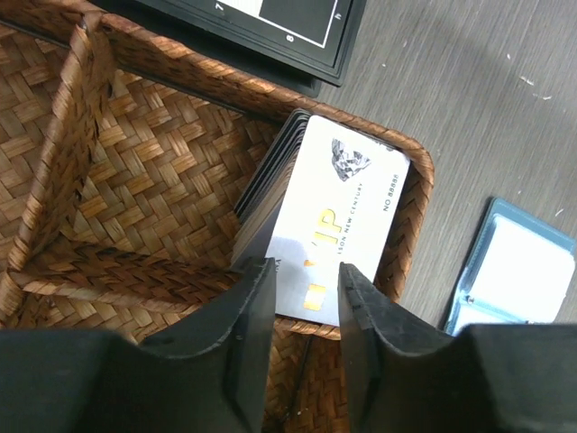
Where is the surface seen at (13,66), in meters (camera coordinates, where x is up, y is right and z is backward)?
(0.070, -0.129, -0.189)

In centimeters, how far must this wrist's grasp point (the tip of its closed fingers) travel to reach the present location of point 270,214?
3.5

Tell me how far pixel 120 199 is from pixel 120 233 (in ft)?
0.058

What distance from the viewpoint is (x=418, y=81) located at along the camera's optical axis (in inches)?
10.20

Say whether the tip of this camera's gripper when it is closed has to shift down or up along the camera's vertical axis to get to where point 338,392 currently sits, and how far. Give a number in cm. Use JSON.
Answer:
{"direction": "down", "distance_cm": 7.7}

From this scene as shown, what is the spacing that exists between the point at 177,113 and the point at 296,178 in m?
0.090

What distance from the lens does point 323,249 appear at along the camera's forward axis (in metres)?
0.169

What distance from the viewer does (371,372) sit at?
6.0 cm

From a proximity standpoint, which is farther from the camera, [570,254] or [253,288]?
[570,254]

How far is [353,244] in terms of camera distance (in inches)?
6.87

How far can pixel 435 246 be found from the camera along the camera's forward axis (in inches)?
11.02

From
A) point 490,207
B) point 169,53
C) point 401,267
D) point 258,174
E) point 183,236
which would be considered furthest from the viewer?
point 490,207

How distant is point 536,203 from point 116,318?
1.042ft

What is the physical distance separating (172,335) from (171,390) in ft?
0.098

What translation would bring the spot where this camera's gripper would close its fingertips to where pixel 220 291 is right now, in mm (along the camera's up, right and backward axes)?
(-17, -37, -36)

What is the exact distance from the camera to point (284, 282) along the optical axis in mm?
165

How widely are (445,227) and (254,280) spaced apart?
208 mm

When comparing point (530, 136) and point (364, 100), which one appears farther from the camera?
point (530, 136)

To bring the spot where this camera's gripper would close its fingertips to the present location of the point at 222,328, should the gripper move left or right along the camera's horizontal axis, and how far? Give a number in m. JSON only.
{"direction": "left", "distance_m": 0.019}

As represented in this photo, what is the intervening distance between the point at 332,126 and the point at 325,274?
0.064m

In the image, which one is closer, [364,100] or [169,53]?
[169,53]

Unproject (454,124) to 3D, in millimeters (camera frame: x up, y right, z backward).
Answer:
(66, 119, -272)

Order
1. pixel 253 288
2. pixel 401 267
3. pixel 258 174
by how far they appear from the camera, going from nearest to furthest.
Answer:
pixel 253 288, pixel 401 267, pixel 258 174

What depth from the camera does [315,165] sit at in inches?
6.50

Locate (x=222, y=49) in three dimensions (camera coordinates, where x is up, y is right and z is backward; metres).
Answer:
(0.088, -0.035, -0.206)

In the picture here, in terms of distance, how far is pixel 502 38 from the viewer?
276 mm

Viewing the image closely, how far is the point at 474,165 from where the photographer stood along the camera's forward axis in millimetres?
282
